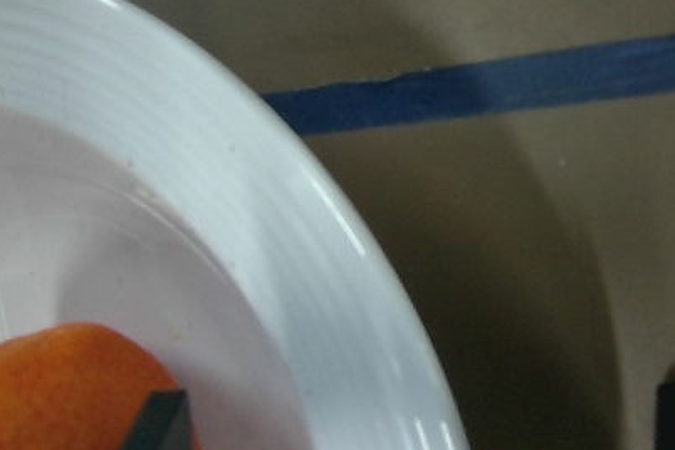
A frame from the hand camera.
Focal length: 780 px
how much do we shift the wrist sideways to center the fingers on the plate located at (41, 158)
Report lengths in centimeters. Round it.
The left/right gap between the gripper fingers and the plate located at (41, 158) measures 8 cm left.

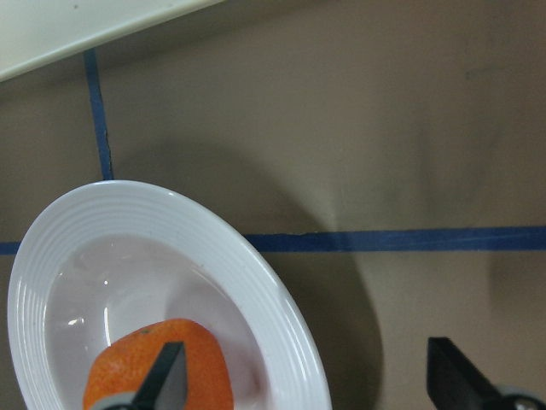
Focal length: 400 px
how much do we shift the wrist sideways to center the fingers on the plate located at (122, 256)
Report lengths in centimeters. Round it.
The left/right gap between the gripper fingers and the plate located at (122, 256) measures 10 cm left.

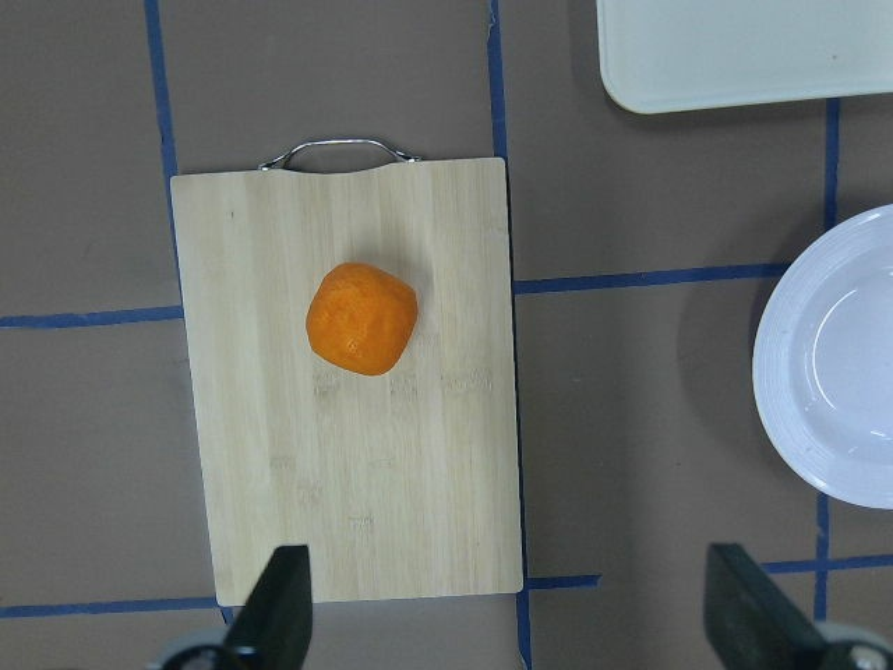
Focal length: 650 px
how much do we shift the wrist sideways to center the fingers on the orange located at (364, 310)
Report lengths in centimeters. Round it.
The left/right gap between the gripper fingers and the orange located at (364, 310) measures 7 cm left.

